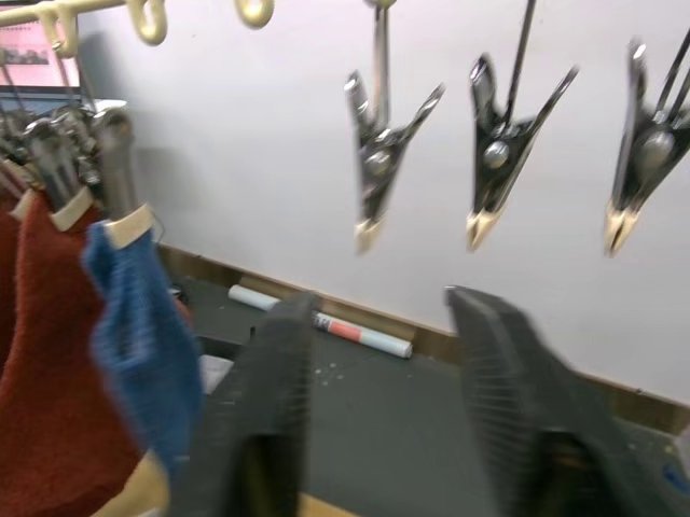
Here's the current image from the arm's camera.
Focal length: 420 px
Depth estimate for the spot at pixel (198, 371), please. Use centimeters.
The range from the camera to the spot at pixel (198, 371) is 21.1 centimeters.
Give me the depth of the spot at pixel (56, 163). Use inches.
The camera sees the spot at pixel (56, 163) at a depth of 6.9 inches.
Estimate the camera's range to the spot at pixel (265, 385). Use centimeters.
The spot at pixel (265, 385) lies at roughly 6.6 centimeters from the camera.
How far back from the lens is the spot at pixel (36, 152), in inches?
The spot at pixel (36, 152) is at a depth of 6.7 inches.
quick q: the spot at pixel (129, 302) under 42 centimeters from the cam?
yes
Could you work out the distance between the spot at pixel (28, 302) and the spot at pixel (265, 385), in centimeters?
The straight-line distance between the spot at pixel (28, 302) and the spot at pixel (265, 385) is 17.2 centimeters.
